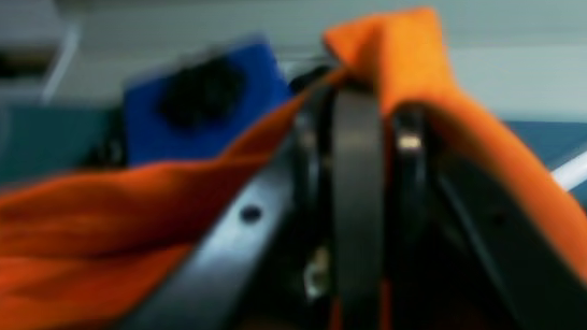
Which of the point at <473, 210> or the point at <45, 51> is the shorter distance from the camera?
Answer: the point at <473, 210>
How far does the point at <266, 48> lie from the point of view of this shot?
Answer: 454 mm
Can you tell how far the point at <276, 25> is from the camera?
Answer: 522 mm
